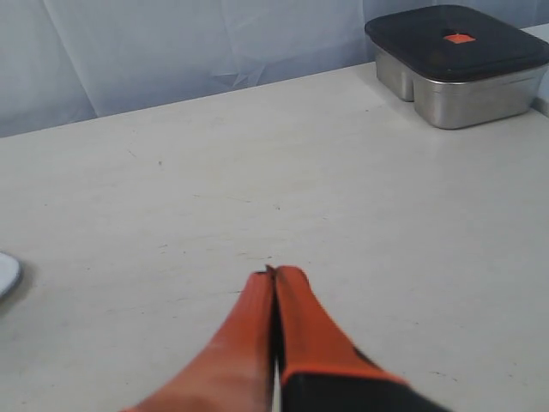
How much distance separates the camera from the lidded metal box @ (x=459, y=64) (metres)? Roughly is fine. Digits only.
0.46
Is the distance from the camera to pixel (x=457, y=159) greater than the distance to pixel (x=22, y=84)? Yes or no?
No.
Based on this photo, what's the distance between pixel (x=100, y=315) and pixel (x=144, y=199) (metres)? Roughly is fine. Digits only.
0.15
